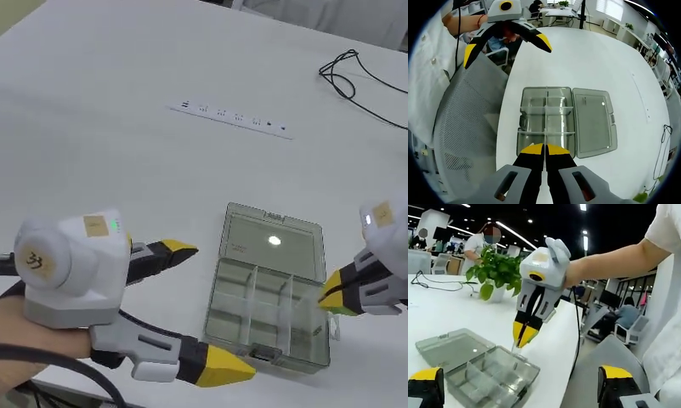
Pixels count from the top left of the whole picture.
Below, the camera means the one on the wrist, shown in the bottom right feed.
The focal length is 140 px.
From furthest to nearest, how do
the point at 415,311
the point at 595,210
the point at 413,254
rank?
the point at 595,210
the point at 413,254
the point at 415,311

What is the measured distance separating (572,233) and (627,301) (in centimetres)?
284.2

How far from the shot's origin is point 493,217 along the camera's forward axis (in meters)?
4.019

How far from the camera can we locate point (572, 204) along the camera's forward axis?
2.681m

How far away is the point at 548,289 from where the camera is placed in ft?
0.854

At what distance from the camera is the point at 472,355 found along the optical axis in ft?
0.830

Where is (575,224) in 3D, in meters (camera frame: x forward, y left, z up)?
(3.537, -1.027, 2.406)

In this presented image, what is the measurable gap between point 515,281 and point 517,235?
5.109 m

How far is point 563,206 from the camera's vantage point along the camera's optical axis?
112.83 inches

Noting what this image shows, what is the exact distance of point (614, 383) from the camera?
0.079 m

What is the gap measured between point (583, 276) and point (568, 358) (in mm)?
293

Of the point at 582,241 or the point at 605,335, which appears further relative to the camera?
the point at 582,241

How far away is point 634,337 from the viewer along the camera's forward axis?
78.76 inches

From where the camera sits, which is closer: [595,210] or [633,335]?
[633,335]

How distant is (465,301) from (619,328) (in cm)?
251.2

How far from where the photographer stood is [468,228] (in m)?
4.509

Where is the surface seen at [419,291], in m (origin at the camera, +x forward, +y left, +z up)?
(0.464, 0.603, 0.077)
